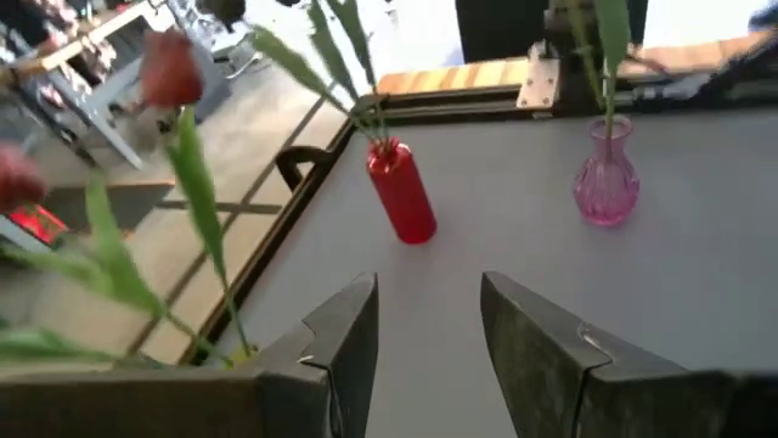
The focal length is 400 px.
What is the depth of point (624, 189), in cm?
37.1
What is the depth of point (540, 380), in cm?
7.1
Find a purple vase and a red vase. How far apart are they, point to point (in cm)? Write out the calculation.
Purple vase: pixel (605, 187), depth: about 37.3 cm
Red vase: pixel (393, 170), depth: about 40.2 cm
Difference in the image plane: about 20.4 cm
Depth difference = 40.2 - 37.3 = 2.9 cm
Straight-line distance = sqrt(difference in the image plane^2 + depth difference^2) = sqrt(20.4^2 + 2.9^2) = 20.6 cm
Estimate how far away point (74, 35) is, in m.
2.701
